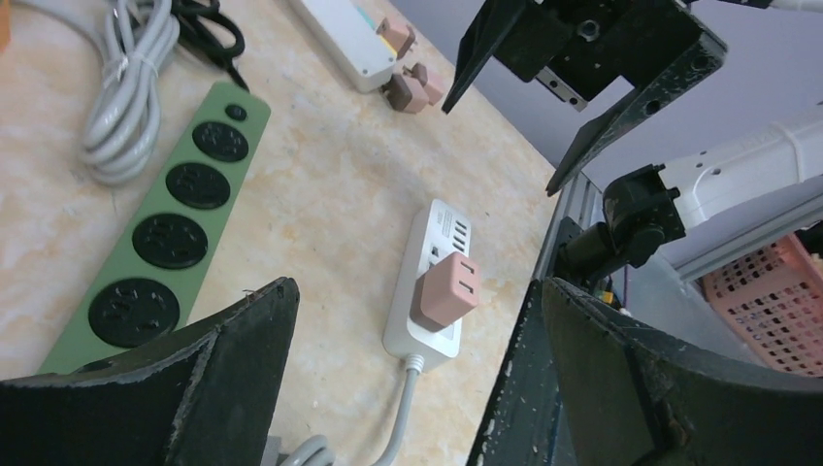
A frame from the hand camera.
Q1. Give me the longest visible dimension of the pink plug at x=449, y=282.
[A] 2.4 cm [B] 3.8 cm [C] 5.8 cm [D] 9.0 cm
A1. C

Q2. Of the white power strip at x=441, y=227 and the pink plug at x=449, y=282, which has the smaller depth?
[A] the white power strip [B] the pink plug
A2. B

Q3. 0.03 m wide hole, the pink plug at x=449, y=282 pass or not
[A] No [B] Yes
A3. A

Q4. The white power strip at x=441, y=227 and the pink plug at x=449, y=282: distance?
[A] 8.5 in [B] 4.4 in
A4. B

